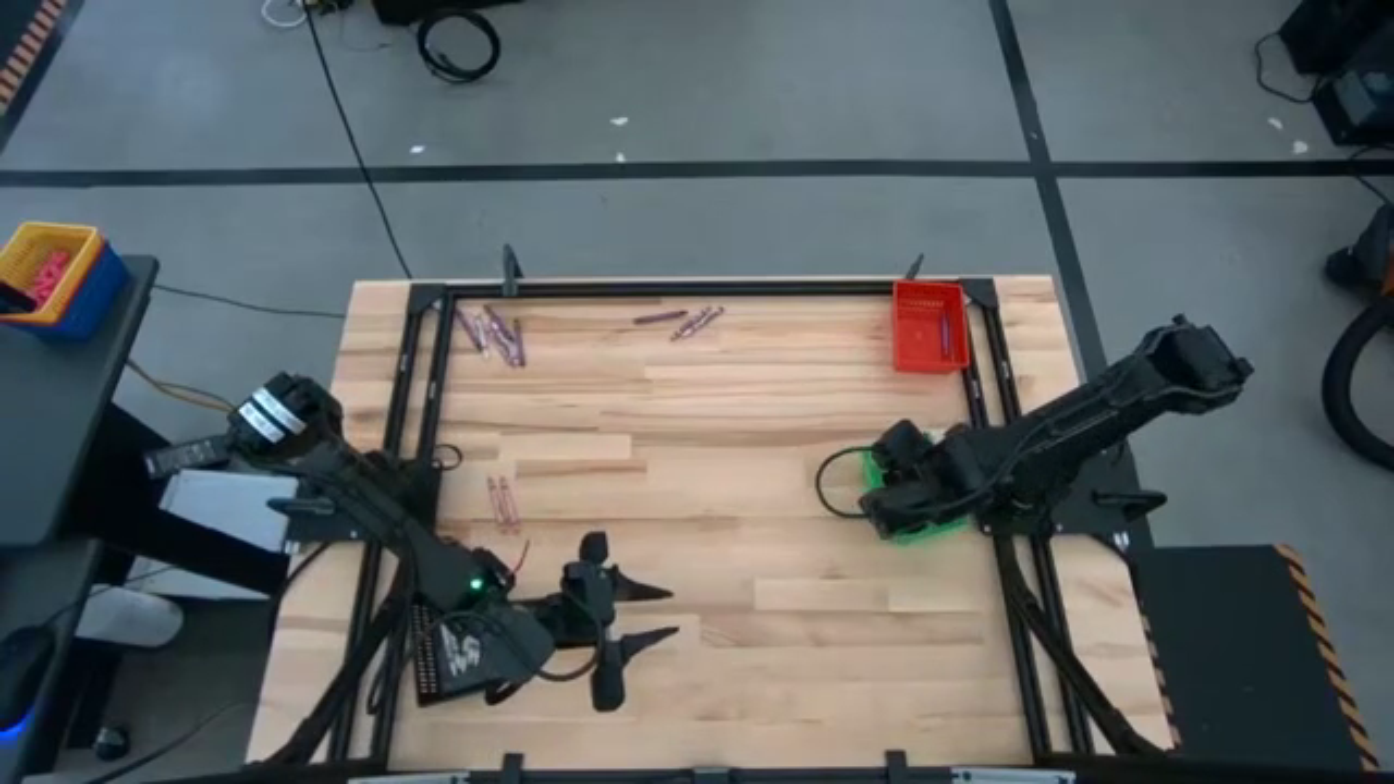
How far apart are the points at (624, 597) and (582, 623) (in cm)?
11.6
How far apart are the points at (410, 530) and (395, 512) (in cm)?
2.3
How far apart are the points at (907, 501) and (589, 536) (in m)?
0.365
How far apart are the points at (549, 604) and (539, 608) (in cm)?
1.2
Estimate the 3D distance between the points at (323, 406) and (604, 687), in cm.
39.3
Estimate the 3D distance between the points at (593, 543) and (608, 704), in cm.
16.9
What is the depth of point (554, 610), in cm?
73.2
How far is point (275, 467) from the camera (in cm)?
65.0
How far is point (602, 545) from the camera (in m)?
0.782
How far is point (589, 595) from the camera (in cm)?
69.4
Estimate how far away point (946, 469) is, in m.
0.765
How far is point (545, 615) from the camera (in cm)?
72.7
